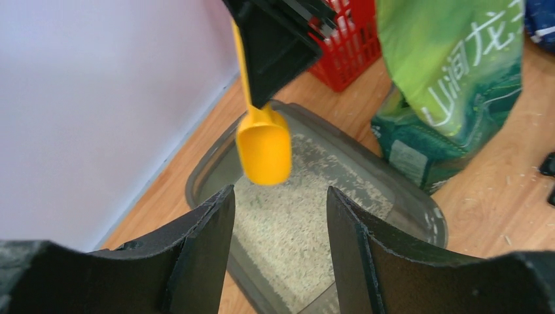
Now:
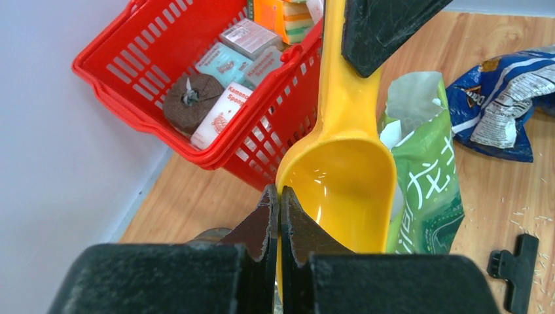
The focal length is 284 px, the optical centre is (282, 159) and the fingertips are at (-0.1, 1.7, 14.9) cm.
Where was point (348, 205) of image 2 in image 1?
out of view
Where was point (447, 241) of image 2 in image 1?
[498, 120]
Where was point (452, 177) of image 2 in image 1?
[515, 38]
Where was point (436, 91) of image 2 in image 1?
out of view
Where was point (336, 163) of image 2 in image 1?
out of view
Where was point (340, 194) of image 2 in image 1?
out of view
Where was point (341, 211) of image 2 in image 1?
out of view
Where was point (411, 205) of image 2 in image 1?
[468, 59]
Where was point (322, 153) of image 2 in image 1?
out of view
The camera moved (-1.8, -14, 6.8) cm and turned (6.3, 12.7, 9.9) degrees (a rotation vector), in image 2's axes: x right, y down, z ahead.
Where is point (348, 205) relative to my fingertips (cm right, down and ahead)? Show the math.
In image 1: out of view, so can't triangulate
Depth ≈ 15.5 cm
Right of the camera = (x - centre x) · depth / focal length = (348 - 282) · 15.5 / 284 = 3.6 cm
Down from the camera = (y - centre y) · depth / focal length = (205 - 159) · 15.5 / 284 = 2.5 cm
Offset = (right, down, depth) - fingertips = (3.6, 2.5, 15.5) - (-0.1, 1.7, 14.9) = (3.7, 0.8, 0.6) cm
Is that point where the fingertips would close? maybe
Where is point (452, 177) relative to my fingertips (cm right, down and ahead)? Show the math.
In image 1: (515, 38)
Lens distortion: small
With the camera's turn undone = (515, 38) rotated by (-6.3, -12.7, -9.9) degrees = (401, 59)
Shift in y = 59 - 177 = -118 px
Pixels from centre = 59 - 159 = -100 px
Depth = (focal length · move down - pixels from centre · move ahead) / shift = (284 · (-14) - (-100) · 6.8) / (-118) = (-3976 - (-680)) / (-118) = -3296 / (-118) = 27.9 cm
Right of the camera = (x - centre x) · depth / focal length = (452 - 282) · 27.9 / 284 = 16.7 cm
Down from the camera = (y - centre y) · depth / focal length = (177 - 159) · 27.9 / 284 = 1.8 cm
Offset = (right, down, depth) - fingertips = (16.7, 1.8, 27.9) - (-0.1, 1.7, 14.9) = (16.8, 0.1, 13.0) cm
Is that point where the fingertips would close? no
